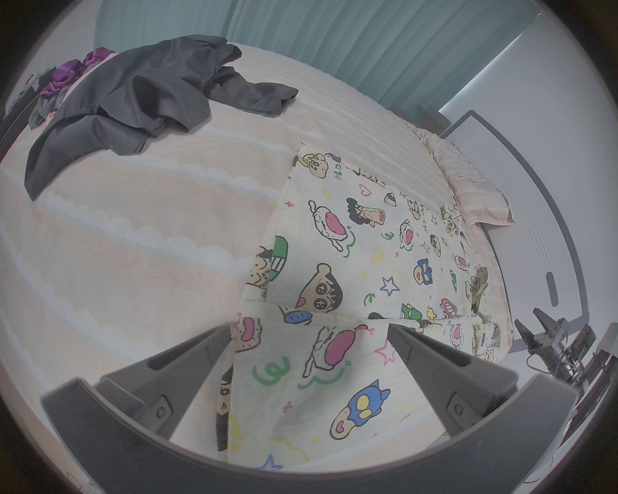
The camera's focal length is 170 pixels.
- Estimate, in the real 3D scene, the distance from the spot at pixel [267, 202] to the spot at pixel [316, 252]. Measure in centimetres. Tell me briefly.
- Somewhere around 6.6 cm.
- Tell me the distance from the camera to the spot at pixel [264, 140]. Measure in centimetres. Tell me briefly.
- 18.9 cm from the camera.
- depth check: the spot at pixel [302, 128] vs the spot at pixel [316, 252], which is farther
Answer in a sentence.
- The farther one is the spot at pixel [302, 128].
